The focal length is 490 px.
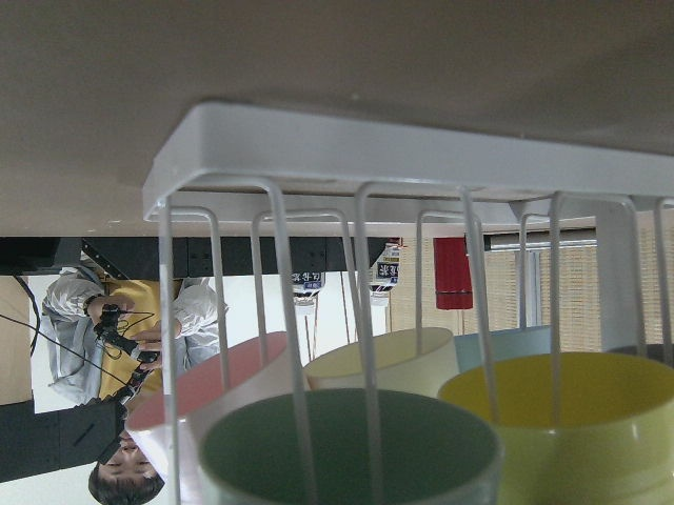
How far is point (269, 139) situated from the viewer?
0.335 feet

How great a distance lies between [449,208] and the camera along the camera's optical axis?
0.286 meters

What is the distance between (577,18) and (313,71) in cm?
4.1

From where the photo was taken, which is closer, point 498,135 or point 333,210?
point 498,135

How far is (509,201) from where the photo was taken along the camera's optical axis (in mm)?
303

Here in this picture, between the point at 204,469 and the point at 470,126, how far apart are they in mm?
105

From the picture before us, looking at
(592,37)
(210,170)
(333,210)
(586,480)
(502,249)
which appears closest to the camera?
(592,37)

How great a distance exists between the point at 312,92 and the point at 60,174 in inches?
4.65

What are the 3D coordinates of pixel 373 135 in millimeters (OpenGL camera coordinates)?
(8, 28, -114)

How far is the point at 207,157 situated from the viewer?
98mm

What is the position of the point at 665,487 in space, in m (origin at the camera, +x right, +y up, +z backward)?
(0.087, -0.062, -0.129)

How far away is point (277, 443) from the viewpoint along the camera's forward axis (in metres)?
0.147

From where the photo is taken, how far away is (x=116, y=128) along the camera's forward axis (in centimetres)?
11.7

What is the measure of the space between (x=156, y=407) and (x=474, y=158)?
155mm

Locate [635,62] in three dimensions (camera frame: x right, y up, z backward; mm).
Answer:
(52, 34, -85)

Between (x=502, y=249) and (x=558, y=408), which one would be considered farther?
(x=502, y=249)

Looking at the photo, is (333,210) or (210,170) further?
(333,210)

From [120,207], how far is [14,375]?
893mm

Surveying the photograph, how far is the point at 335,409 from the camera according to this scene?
0.155 m

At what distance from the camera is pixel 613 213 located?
249mm

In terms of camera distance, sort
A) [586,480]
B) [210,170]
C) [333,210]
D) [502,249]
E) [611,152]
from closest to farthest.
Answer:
[210,170], [586,480], [611,152], [333,210], [502,249]

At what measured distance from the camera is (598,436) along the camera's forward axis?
0.129 meters

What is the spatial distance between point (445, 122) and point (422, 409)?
8.3cm
